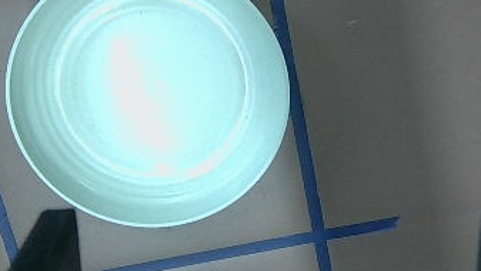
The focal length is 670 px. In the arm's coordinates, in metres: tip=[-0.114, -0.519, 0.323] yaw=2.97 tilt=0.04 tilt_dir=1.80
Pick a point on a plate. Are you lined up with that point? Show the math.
Plate: pixel (147, 74)
Where the gripper would land: (250, 12)
Gap right in the image ≈ -0.073 m
Gap up in the image ≈ -0.047 m
Image right, in the arm's axes = (cos(yaw), sin(yaw)) = (cos(2.97), sin(2.97)) = (-0.985, 0.171)
Image up, in the arm's axes = (-sin(yaw), cos(yaw)) = (-0.171, -0.985)
Move = gap right × image right + gap up × image up = -0.073 × (-0.985, 0.171) + (-0.047) × (-0.171, -0.985) = (0.080, 0.034) m
Target = tip + move = (-0.114, -0.519) + (0.080, 0.034) = (-0.034, -0.485) m
Distance to move = √(0.080² + 0.034²) = 0.087 m
Lined up (within 0.02 m)? 0.087 ≥ 0.02, so no
